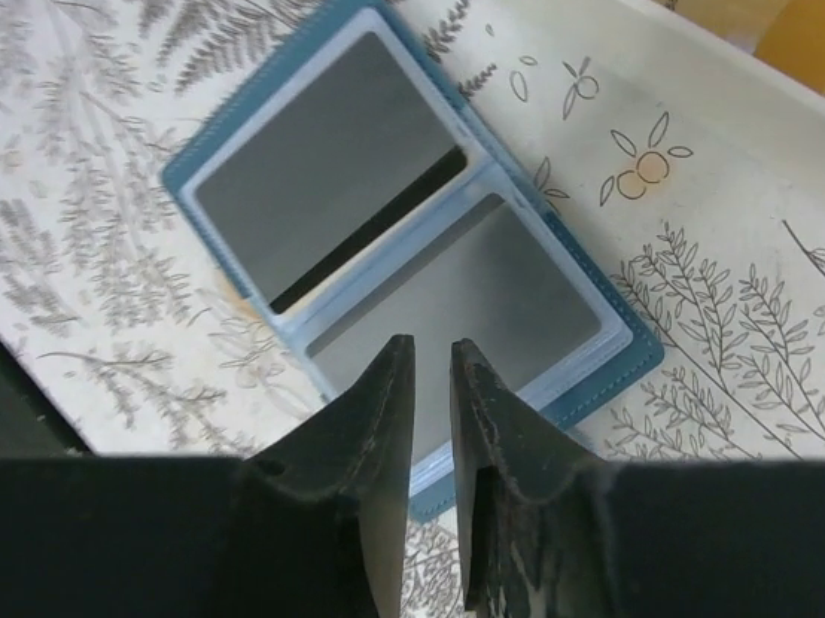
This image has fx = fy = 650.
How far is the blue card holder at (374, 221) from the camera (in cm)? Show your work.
Physical size ≈ 9.8 cm
Opposite edges: (286, 343), (514, 162)
Apparent size = √((514 − 286)² + (343 − 162)²) = 291 px
Distance = focal length × physical size / apparent size = 650 × 9.8 / 291 = 21.9 cm
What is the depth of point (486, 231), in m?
0.199
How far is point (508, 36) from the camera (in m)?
0.201
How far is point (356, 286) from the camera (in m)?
0.213
